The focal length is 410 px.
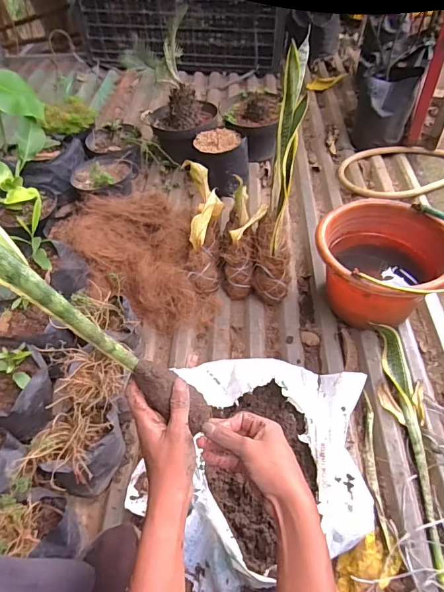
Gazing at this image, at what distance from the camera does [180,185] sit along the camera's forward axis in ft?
4.197

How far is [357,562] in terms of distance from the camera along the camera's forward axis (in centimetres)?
62.9

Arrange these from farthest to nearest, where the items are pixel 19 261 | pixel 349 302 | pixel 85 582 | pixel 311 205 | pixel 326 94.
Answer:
1. pixel 326 94
2. pixel 311 205
3. pixel 349 302
4. pixel 85 582
5. pixel 19 261

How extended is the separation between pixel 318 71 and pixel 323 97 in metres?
0.254

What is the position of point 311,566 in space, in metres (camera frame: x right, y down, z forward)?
(0.084, 0.254, 0.384)

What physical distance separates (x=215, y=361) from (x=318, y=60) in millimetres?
1573

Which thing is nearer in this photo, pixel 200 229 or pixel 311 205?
pixel 200 229

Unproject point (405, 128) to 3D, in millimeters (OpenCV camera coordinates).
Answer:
(582, -532, 1297)

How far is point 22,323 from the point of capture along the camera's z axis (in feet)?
2.700

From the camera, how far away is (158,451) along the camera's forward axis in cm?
42.7

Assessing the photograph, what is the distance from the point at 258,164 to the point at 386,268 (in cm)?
59.4

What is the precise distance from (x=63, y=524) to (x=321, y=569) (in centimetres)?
39.9

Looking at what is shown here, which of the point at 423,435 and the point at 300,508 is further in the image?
the point at 423,435

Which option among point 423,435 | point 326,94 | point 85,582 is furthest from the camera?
point 326,94

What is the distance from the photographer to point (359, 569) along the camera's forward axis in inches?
24.46

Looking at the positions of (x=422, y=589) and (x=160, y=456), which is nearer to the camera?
(x=160, y=456)

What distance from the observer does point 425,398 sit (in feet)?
2.632

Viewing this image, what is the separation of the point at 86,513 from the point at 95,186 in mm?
781

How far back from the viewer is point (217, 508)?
2.112ft

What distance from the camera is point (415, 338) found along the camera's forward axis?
899 millimetres

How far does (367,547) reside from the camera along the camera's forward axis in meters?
0.643

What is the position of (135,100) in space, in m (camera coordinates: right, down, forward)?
(-0.354, -0.796, 1.665)

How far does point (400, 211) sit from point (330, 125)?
69.8 centimetres
